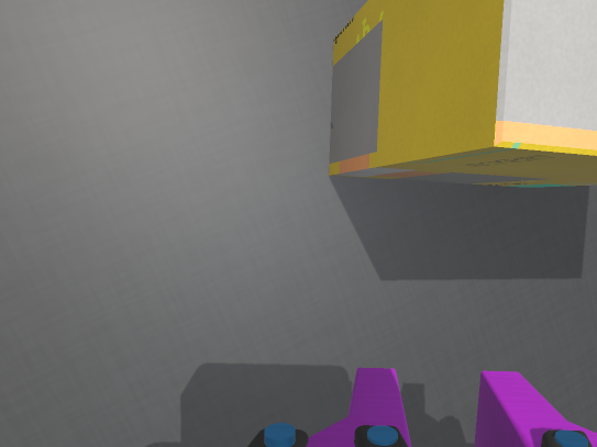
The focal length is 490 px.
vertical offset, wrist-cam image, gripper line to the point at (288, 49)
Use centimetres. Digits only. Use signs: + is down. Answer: -8.7
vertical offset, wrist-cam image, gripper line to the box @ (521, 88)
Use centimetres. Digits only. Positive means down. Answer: -6.4
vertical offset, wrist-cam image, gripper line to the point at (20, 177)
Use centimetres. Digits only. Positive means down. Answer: -4.8
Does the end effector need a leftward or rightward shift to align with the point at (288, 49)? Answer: left
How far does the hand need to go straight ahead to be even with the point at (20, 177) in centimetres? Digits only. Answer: 4.4
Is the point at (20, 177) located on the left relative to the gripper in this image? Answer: Yes
